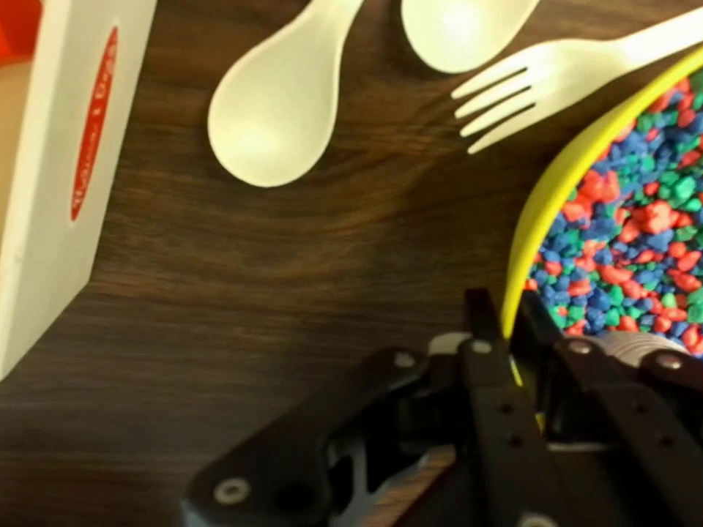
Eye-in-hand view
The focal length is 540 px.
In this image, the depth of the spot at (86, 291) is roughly 20.8 centimetres.
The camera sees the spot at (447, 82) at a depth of 18.3 centimetres.
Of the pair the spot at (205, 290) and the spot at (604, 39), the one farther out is the spot at (205, 290).
